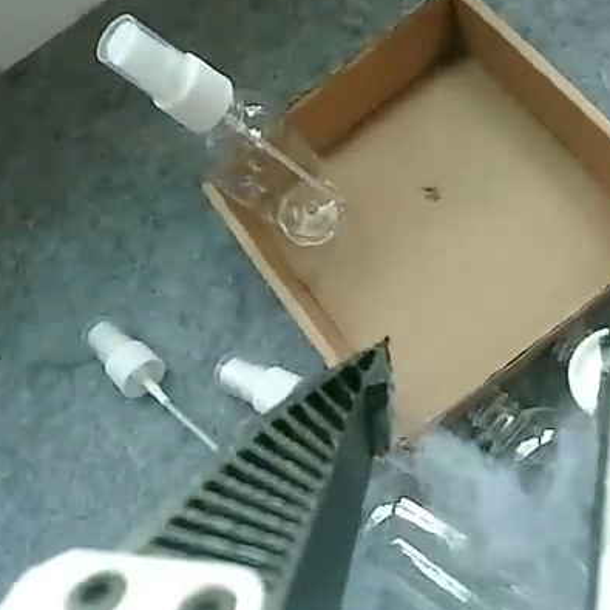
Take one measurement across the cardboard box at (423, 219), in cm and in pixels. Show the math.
Actual span ≈ 15.3 cm
Edges: (297, 319), (581, 96)
Span in pixels = √((581 - 297)² + (319 - 96)²) = 361 px
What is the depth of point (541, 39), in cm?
35.5
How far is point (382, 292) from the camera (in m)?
0.333
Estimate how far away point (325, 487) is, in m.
0.098
